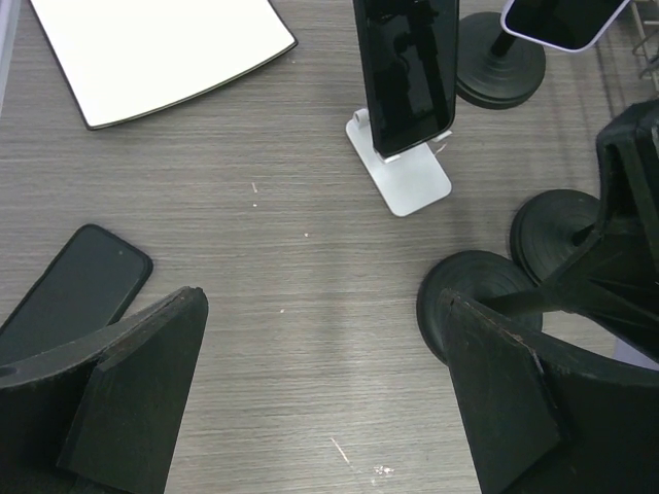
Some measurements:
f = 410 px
Prompt: Measured only along the gripper's pointing direction, how far away from the fingertips is the edge-on lavender phone at <561, 25>?
A. 54.0 centimetres B. 24.7 centimetres
Response: B

Prompt: Which way is the black phone stand at <501, 66> from the fingertips, left or right, and how far?
A. 18.2 centimetres to the left B. 18.2 centimetres to the right
Response: B

Prompt: Along the line the hand is pointing, how far ahead of the fingertips does the black phone stand at <501, 66> lie?
A. 32.5 centimetres B. 15.9 centimetres
Response: A

Prompt: left or right to line up w/ the edge-on lavender phone at <561, 25>?
A. left B. right
Response: B

